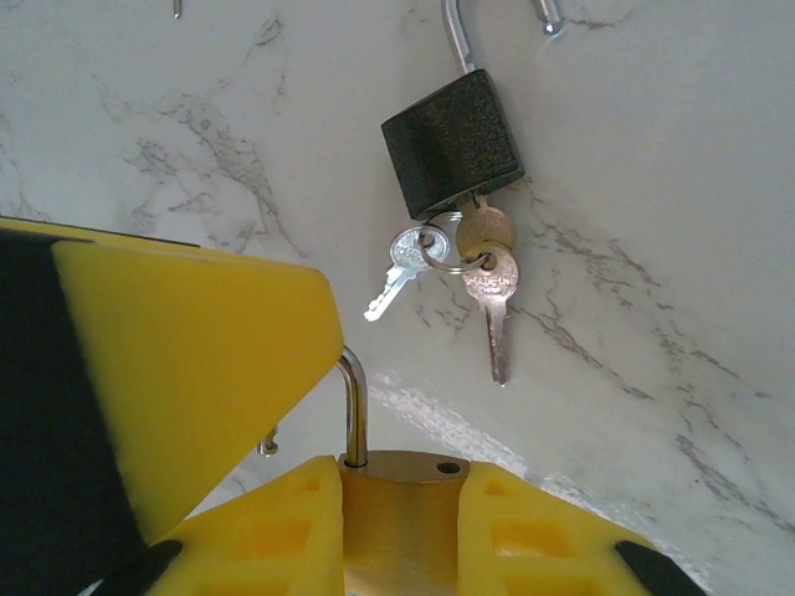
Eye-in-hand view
### How far is it from the fingertips to the unlocked black padlock at pixel 451,145, in metres? A rough figure will do.
About 0.08 m from the unlocked black padlock at pixel 451,145.

### Fingertips to the brass padlock at pixel 401,496: how far, in metres? A rough figure will do.
That's about 0.01 m.

### Does the TCP fall short of the key at pixel 406,260 after 0.036 m along its heading?
Yes

